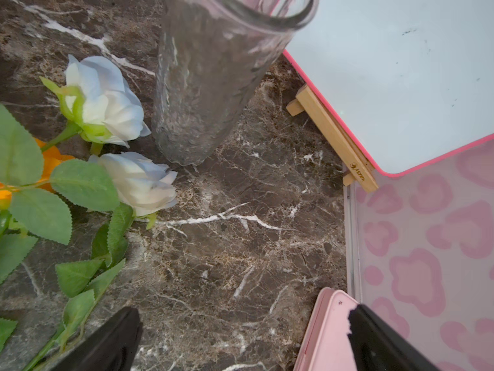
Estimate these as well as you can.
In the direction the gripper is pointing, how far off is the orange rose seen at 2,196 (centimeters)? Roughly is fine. 9 centimeters.
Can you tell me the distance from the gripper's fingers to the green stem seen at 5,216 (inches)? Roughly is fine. 9 inches.
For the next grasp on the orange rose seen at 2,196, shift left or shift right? Left.
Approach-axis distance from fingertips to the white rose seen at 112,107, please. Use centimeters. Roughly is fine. 14 centimeters.
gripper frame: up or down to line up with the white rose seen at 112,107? Up.
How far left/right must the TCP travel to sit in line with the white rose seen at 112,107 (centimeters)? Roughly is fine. Left by 11 centimeters.
